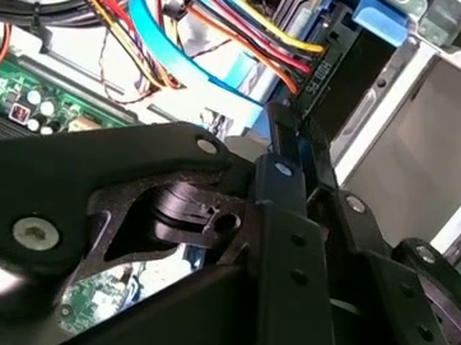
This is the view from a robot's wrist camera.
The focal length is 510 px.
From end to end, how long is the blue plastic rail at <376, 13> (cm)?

1.8

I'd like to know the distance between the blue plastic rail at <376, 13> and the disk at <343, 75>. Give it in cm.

2.3

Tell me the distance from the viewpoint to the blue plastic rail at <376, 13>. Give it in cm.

14.7

